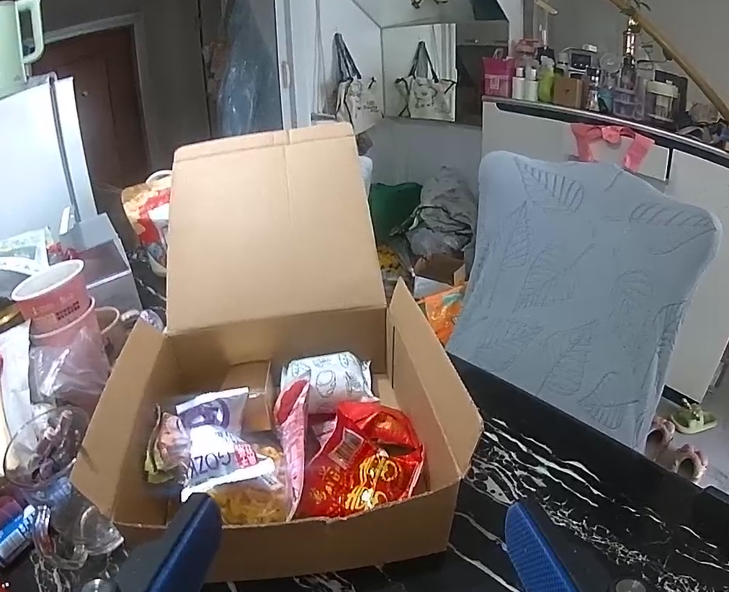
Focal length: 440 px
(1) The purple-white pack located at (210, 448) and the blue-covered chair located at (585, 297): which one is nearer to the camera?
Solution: Going with the purple-white pack.
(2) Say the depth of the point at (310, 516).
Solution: About 287 millimetres from the camera.
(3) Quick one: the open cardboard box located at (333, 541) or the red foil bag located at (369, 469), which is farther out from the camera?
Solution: Probably the red foil bag.
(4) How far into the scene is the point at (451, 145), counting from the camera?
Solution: Looks like 2167 millimetres.
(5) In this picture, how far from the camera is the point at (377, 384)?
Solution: The camera is 472 millimetres from the point at (377, 384).
